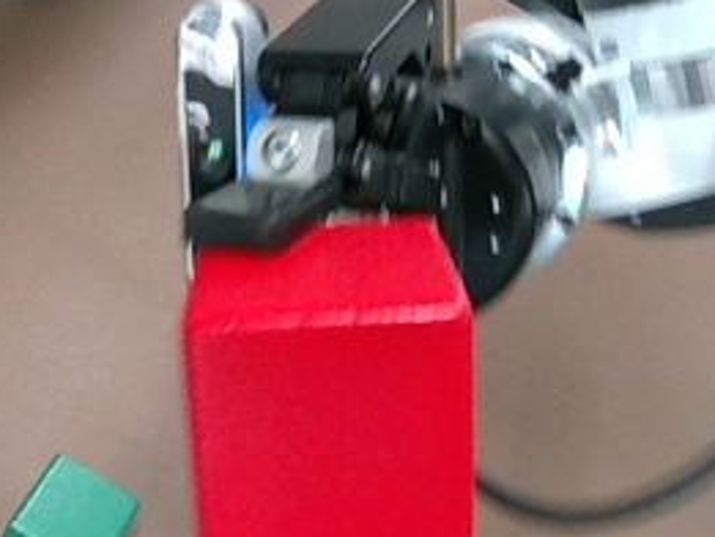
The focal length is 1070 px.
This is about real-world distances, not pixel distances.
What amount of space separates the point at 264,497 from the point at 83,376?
0.405 m

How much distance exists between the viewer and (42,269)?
0.695 metres

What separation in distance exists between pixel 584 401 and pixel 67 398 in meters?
0.431

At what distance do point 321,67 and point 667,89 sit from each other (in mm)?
139

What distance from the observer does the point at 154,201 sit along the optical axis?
31.34 inches

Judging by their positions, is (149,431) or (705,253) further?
(705,253)

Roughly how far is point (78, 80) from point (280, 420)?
0.655 m

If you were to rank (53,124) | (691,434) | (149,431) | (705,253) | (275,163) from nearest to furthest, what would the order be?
(275,163) < (149,431) < (53,124) < (691,434) < (705,253)

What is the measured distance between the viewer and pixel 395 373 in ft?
0.865

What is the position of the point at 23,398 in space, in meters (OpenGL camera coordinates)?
(-0.198, -0.077, -0.618)

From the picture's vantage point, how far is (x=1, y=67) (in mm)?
819

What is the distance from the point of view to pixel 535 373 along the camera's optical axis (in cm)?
87.3

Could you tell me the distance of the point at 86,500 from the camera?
0.536 metres

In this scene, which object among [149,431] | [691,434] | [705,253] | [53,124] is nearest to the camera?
[149,431]

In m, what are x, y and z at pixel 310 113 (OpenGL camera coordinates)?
(-0.016, 0.050, -0.340)

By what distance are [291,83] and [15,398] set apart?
1.163 ft

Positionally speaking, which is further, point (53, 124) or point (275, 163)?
point (53, 124)

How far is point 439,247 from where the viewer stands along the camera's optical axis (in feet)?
0.976

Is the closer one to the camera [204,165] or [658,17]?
[204,165]

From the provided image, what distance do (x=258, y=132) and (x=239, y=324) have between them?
0.320 feet

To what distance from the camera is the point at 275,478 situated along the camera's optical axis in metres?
0.271

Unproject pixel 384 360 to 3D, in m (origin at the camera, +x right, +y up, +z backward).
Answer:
(0.006, -0.022, -0.262)

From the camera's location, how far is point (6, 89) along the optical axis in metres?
0.807
